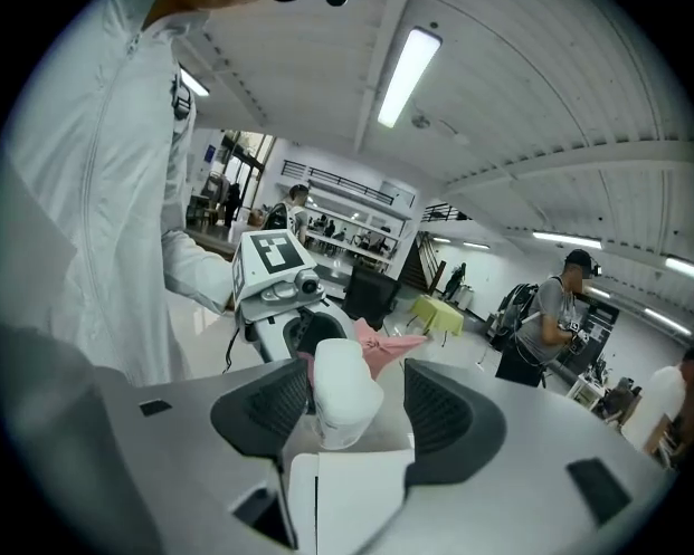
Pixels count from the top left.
From where this photo was taken, how far away is the spot at pixel (216, 245) in cm? I'd estimate 346 centimetres.
How far is the spot at pixel (335, 162) from where the picture was taken in cm? 784 centimetres.
How far away from the viewer does the spot at pixel (297, 147) sit in cm? Around 725 centimetres.
What's the camera depth reading for the spot at pixel (504, 208) in cm? It's 259 centimetres away.
Which is further into the scene, the spot at pixel (244, 189) or the spot at pixel (315, 323)? The farther one is the spot at pixel (244, 189).
How far is it from the spot at pixel (216, 245) over to the spot at pixel (297, 147) in cm? 696 centimetres
